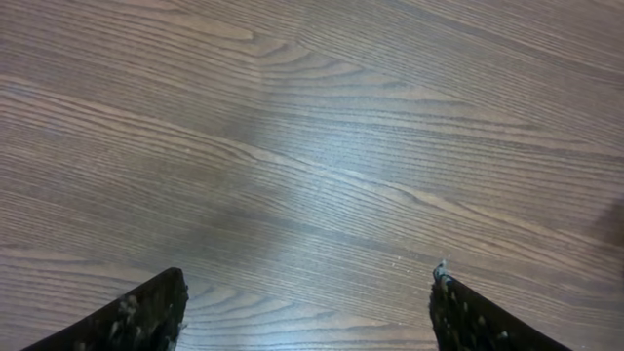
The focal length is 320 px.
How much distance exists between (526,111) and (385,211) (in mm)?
224

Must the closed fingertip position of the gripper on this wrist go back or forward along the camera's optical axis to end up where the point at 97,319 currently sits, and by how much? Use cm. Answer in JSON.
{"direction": "back", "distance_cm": 3.3}

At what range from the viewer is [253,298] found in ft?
1.171

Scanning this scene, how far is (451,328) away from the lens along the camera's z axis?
83 millimetres

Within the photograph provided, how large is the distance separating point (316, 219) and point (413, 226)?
0.119 metres

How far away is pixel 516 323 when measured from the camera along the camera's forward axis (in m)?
0.065

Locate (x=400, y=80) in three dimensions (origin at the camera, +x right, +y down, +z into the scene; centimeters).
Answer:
(10.4, -11.4, 37.6)

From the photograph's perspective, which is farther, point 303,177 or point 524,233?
point 524,233

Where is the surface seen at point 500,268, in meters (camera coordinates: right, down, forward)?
(0.238, 0.117, 0.398)

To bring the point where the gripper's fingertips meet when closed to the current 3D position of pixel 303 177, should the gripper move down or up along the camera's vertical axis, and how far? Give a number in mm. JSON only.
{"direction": "up", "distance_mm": 32}

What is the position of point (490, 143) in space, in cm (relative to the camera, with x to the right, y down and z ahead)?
(22.2, -4.0, 39.3)

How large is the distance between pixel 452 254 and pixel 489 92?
0.681 ft

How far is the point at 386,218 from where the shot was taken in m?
0.376

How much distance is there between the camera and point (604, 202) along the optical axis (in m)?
0.416

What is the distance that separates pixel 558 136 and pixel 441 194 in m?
0.178

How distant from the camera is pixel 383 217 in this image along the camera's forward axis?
1.234 feet

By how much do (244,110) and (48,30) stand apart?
0.703 ft

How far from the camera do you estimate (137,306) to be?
0.070m

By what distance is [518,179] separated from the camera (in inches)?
15.70

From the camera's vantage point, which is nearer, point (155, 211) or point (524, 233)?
point (155, 211)

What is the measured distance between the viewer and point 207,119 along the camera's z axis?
347 mm

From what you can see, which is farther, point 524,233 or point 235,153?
point 524,233

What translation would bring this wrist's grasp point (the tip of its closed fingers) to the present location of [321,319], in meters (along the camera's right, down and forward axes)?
(0.010, 0.133, 0.273)

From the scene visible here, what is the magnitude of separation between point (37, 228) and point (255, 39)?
0.305 metres

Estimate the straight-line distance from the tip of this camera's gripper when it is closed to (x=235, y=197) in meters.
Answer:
0.271
